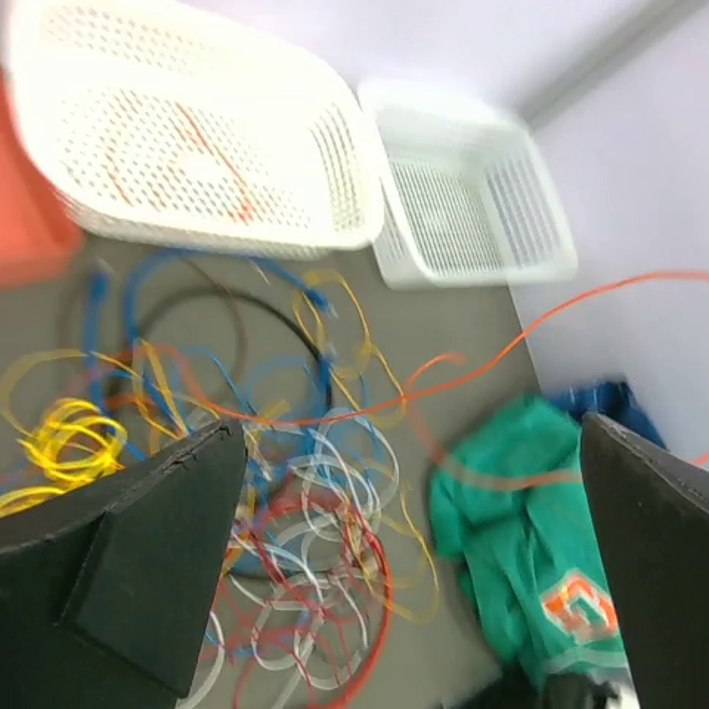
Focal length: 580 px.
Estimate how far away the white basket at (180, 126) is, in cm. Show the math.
True size ≈ 36.2 cm
Opposite edges: (14, 106), (380, 145)
Size in the image = √((380 - 14)² + (145 - 106)²) = 368 px
Depth = focal length × true size / size in the image = 580 × 36.2 / 368 = 57.1 cm
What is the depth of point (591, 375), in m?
0.872
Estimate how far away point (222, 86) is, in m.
0.658
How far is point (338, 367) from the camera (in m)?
0.667
